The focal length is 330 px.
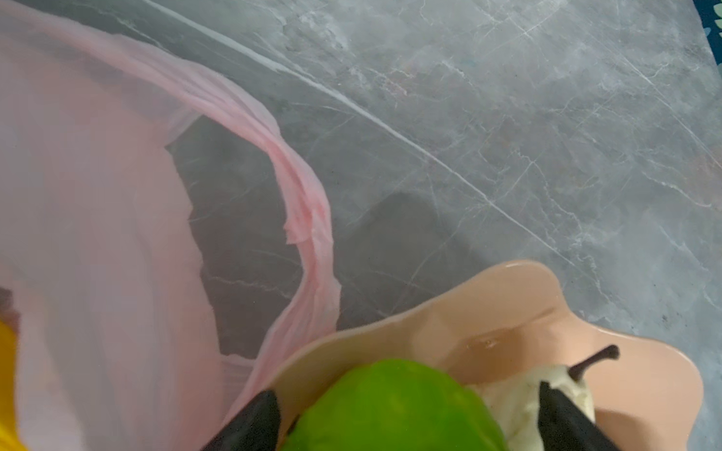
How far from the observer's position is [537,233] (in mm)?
209

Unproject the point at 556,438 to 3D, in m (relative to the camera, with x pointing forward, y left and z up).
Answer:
(0.077, -0.050, -0.051)

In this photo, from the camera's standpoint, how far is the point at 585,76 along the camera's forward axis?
0.812 feet

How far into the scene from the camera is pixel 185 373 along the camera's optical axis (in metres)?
0.159

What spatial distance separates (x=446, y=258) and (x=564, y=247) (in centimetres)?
9.1

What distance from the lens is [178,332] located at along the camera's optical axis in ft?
0.530

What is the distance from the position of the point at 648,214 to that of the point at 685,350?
0.100 meters

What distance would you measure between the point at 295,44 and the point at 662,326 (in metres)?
0.313

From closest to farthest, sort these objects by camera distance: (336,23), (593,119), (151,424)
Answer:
(151,424), (336,23), (593,119)

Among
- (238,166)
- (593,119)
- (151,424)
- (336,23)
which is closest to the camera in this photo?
(151,424)

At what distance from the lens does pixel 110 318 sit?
15.8 cm

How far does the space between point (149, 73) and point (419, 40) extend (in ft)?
0.519

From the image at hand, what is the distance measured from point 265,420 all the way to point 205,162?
0.129m

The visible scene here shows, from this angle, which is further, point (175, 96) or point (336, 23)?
point (336, 23)

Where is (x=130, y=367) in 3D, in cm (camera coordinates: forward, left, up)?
(15.6, 9.6, -5.6)

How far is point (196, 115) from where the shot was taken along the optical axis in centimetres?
18.2

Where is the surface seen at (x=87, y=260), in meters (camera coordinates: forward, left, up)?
(0.161, 0.116, -0.014)

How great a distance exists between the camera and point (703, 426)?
0.205 metres

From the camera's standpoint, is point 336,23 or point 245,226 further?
point 336,23

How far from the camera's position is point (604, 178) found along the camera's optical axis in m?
0.231

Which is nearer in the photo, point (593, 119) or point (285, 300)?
point (285, 300)

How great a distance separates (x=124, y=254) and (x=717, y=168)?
0.454m

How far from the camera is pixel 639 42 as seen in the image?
272mm
